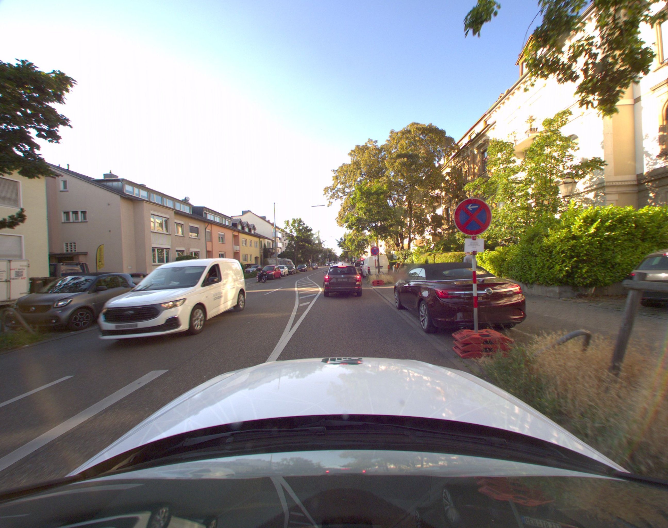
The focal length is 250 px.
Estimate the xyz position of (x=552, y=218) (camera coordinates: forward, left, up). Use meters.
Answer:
(8.60, -7.36, 1.50)

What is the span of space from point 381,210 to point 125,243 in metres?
22.0

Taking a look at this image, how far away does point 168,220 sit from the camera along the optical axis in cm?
2592

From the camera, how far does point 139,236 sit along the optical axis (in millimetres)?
22492

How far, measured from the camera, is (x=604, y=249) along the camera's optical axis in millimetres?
7529

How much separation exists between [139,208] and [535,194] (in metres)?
29.8

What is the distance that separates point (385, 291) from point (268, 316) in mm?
7016

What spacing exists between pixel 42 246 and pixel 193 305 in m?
18.3

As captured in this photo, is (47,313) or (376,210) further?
(376,210)

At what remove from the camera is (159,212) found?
24.6 meters

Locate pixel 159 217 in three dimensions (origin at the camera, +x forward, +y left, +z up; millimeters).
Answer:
(24770, 17754, 4431)

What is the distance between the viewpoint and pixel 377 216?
17078 mm

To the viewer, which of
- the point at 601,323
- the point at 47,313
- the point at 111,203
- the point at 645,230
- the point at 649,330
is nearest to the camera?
the point at 649,330

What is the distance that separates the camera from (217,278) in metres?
7.40

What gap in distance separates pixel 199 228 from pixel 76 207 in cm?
1244

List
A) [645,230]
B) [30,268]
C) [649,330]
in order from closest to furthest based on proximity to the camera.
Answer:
[649,330], [645,230], [30,268]

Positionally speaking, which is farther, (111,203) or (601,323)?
(111,203)

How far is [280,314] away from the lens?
7553mm

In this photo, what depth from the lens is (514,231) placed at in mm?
11656

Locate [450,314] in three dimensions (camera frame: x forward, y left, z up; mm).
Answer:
(4438, -1988, -906)

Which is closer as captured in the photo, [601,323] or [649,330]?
[649,330]

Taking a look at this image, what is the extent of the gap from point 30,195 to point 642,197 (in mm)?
33229

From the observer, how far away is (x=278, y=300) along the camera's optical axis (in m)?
10.1
